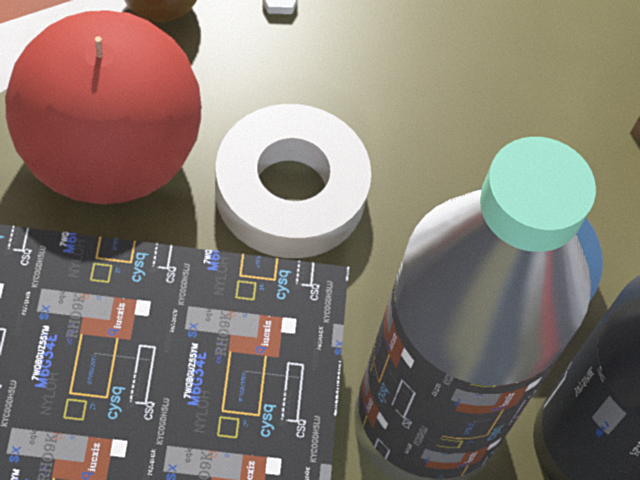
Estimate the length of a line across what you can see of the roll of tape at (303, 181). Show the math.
Real span ≈ 6.6 cm
Edges: (215, 181), (369, 181)
Apparent span = 369 - 215 = 154 px
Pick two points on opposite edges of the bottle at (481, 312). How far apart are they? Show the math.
Real span ≈ 5.8 cm
Edges: (394, 283), (568, 341)
Apparent span = √((568 - 394)² + (341 - 283)²) = 183 px
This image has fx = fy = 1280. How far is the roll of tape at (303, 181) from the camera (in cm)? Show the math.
Distance = focal length · real span / apparent span = 1280 · 6.6 / 154 = 54.9 cm
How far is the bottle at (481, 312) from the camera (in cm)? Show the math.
Distance = focal length · real span / apparent span = 1280 · 5.8 / 183 = 40.6 cm
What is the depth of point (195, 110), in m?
0.52
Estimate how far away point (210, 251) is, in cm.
51.2
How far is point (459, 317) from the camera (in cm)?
38.6
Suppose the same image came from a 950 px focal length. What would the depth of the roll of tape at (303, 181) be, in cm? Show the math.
Distance = focal length · real span / apparent span = 950 · 6.6 / 154 = 40.7 cm
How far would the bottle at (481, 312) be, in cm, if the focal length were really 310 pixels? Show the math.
Distance = focal length · real span / apparent span = 310 · 5.8 / 183 = 9.8 cm
